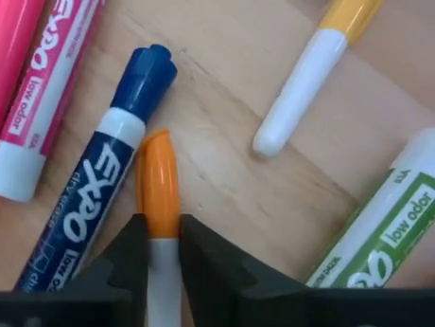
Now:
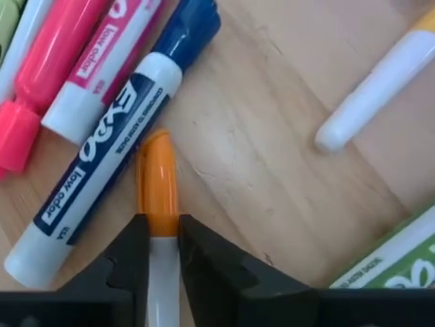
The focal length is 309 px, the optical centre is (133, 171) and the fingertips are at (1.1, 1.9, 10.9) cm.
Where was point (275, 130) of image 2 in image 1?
[214, 146]
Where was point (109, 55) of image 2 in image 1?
[38, 108]
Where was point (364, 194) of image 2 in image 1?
[313, 194]
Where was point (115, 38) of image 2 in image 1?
[42, 90]
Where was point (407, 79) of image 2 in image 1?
[324, 75]
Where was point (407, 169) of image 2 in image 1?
[347, 161]
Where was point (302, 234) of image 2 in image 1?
[263, 244]
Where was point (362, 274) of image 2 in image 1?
[324, 277]
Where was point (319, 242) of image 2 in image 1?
[280, 249]
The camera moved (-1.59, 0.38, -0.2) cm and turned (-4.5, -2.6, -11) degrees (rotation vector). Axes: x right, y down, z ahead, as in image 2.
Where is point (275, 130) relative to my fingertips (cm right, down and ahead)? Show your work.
In image 1: (214, 146)
Lens distortion: small
Corrected for the turn = (214, 146) rotated by (4.5, 2.6, 11) degrees = (235, 139)
Parallax in x = 235 − 275 = -40 px
Pixels from centre = 235 − 133 = 102 px
Depth = (focal length × move right − pixels from centre × move ahead) ÷ parallax = (309 × (-1.59) − 102 × (-0.2)) ÷ (-40) = (-491.31 − (-20.4)) ÷ (-40) = -470.91 ÷ (-40) = 11.8 cm
Right of the camera = (x − centre x) × depth ÷ focal length = (275 − 133) × 11.8 ÷ 309 = 5.4 cm
Down from the camera = (y − centre y) × depth ÷ focal length = (130 − 171) × 11.8 ÷ 309 = -1.6 cm
Offset = (right, down, depth) − fingertips = (5.4, -1.6, 11.8) − (1.1, 1.9, 10.9) = (4.3, -3.5, 0.9) cm
Would the fingertips close on that exact spot? no
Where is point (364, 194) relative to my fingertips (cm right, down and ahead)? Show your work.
In image 1: (313, 194)
Lens distortion: small
Corrected for the turn = (313, 194) rotated by (4.5, 2.6, 11) degrees = (325, 206)
Parallax in x = 325 − 364 = -39 px
Pixels from centre = 325 − 133 = 192 px
Depth = (focal length × move right − pixels from centre × move ahead) ÷ parallax = (309 × (-1.59) − 192 × (-0.2)) ÷ (-39) = (-491.31 − (-38.4)) ÷ (-39) = -452.91 ÷ (-39) = 11.6 cm
Right of the camera = (x − centre x) × depth ÷ focal length = (364 − 133) × 11.6 ÷ 309 = 8.7 cm
Down from the camera = (y − centre y) × depth ÷ focal length = (194 − 171) × 11.6 ÷ 309 = 0.9 cm
Offset = (right, down, depth) − fingertips = (8.7, 0.9, 11.6) − (1.1, 1.9, 10.9) = (7.6, -1.0, 0.7) cm
Would the fingertips close on that exact spot? no
